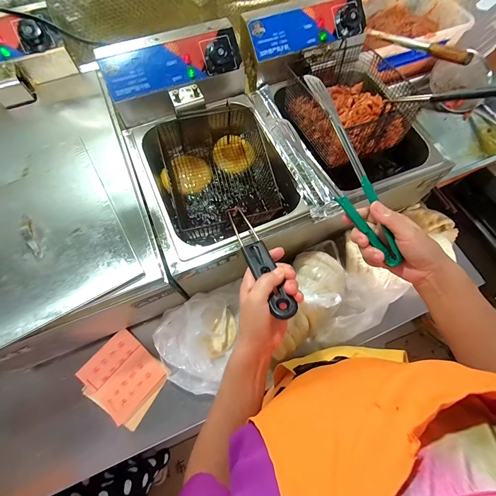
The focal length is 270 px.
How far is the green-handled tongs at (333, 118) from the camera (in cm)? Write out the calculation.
Edges: (303, 76), (393, 266)
Physical size ≈ 30.5 cm
Size in the image = √((393 − 303)² + (266 − 76)²) = 210 px
Distance = focal length × physical size ÷ size in the image = 270 × 30.5 ÷ 210 = 39.2 cm
